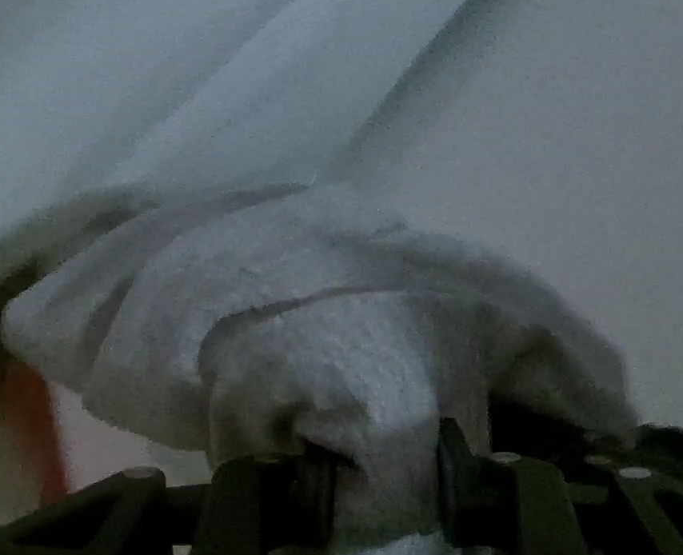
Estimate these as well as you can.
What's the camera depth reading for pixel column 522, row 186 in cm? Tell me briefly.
Looks like 39.8 centimetres.

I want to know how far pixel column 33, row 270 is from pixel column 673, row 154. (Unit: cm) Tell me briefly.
About 41.2 centimetres, straight-line.

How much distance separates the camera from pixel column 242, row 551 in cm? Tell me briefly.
Roughly 7.1 centimetres from the viewpoint.

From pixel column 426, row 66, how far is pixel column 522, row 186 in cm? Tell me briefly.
12.6 centimetres or so.

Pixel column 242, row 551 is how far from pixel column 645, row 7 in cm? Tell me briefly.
About 41.5 centimetres apart.

